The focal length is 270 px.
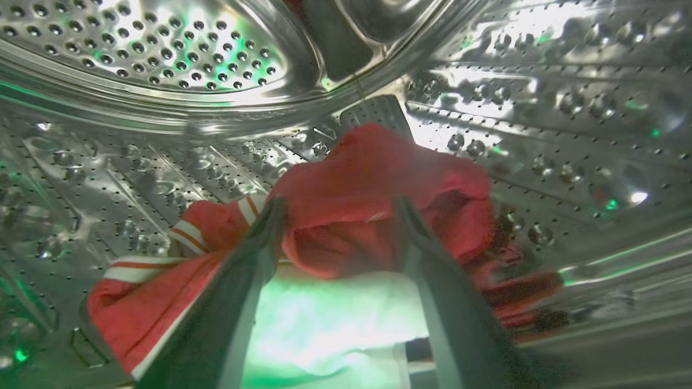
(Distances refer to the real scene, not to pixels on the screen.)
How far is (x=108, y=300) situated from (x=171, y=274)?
34mm

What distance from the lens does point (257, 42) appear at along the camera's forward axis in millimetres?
281

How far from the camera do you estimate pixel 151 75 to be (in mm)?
278

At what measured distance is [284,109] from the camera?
330 mm

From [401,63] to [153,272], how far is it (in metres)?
0.311

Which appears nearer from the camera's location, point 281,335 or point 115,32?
point 281,335

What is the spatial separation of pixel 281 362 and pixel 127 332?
81 millimetres

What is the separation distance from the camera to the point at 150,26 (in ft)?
0.801

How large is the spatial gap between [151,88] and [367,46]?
24.5 centimetres

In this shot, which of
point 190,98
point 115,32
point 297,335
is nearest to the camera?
point 297,335

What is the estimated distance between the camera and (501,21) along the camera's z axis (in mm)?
241

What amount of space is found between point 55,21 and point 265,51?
7.34 inches

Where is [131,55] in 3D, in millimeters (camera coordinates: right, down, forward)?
(-215, -132, 258)

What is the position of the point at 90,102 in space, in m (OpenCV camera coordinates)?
(-0.243, -0.080, 0.242)

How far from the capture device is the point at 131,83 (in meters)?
0.268

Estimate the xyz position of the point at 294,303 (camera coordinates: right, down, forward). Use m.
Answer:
(-0.021, 0.048, 0.110)

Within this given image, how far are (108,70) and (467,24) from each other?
1.212ft

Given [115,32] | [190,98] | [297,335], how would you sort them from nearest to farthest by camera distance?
1. [297,335]
2. [115,32]
3. [190,98]

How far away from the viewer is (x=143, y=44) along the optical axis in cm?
25.3

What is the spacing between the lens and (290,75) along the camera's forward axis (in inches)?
12.39

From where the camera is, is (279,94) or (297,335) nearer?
(297,335)

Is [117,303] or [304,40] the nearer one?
[117,303]

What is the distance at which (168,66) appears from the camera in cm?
27.7
